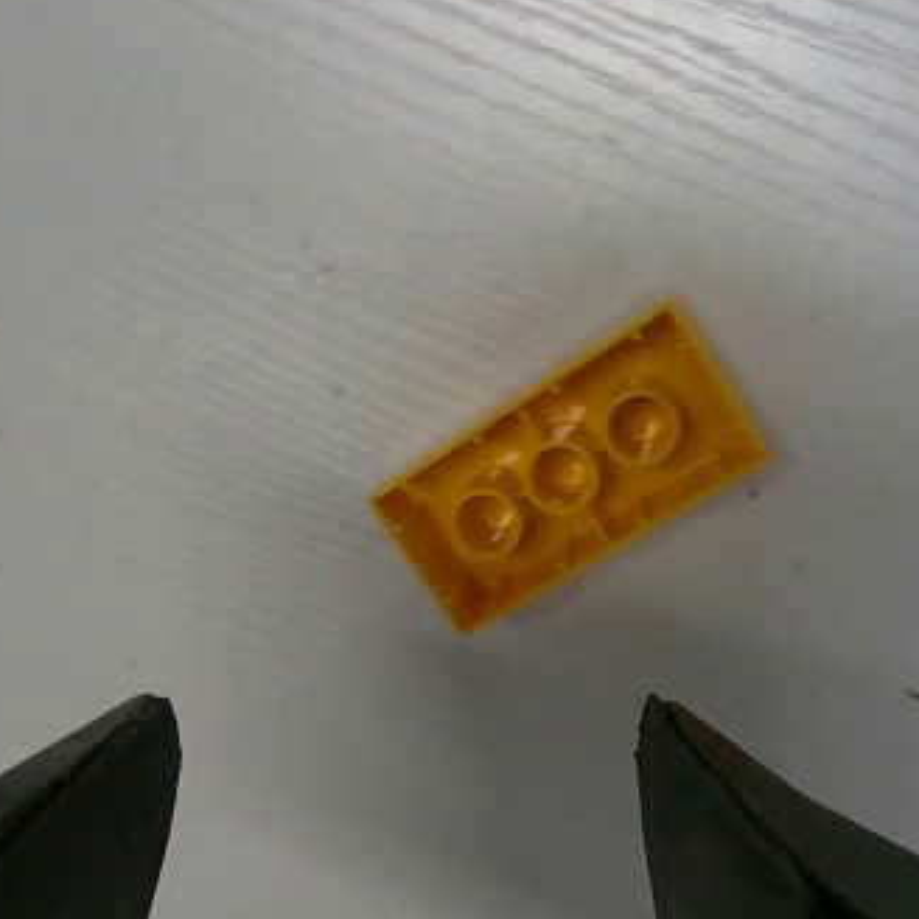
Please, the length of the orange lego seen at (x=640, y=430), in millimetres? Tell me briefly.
Approximately 64 millimeters.
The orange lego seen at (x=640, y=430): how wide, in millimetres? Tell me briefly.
roughly 31 millimeters
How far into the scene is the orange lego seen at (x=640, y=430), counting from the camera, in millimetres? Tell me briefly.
The depth is 189 millimeters.
